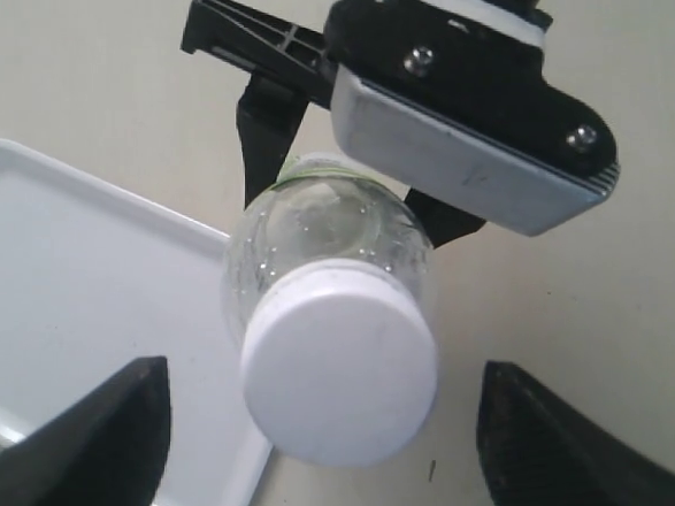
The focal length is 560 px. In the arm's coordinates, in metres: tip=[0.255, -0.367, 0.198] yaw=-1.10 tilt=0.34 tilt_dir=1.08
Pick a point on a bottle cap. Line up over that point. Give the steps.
Bottle cap: pixel (340, 362)
Going straight down, the gripper lands at: (331, 401)
Gap right in the image ≈ 0.004 m
Gap up in the image ≈ 0.010 m
Image right, in the arm's axes = (cos(yaw), sin(yaw)) = (cos(-1.10), sin(-1.10)) = (0.454, -0.891)
Image up, in the arm's axes = (-sin(yaw), cos(yaw)) = (0.891, 0.454)
Move = gap right × image right + gap up × image up = 0.004 × (0.454, -0.891) + 0.010 × (0.891, 0.454) = (0.011, 0.001) m
Target = tip + move = (0.255, -0.367) + (0.011, 0.001) = (0.266, -0.366) m
Distance to move = √(0.011² + 0.001²) = 0.011 m
Lined up before the move (within 0.02 m)? 0.011 < 0.02, so yes
